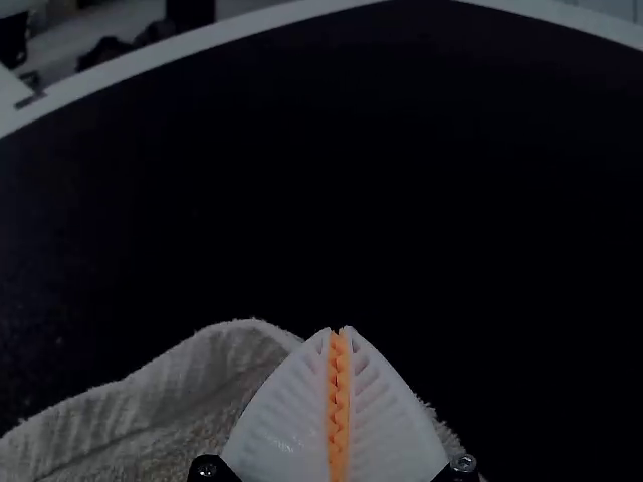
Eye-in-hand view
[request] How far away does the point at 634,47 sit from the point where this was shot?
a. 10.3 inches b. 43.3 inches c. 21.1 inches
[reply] c
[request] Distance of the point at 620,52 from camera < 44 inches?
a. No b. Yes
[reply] b
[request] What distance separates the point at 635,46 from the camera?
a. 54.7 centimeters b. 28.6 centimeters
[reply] a
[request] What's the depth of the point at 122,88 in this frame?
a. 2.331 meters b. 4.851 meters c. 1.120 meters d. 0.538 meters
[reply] d
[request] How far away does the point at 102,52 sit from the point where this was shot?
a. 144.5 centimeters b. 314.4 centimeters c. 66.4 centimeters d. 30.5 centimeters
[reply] a
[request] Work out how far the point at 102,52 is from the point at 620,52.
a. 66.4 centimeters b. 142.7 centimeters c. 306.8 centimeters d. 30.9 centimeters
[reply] b
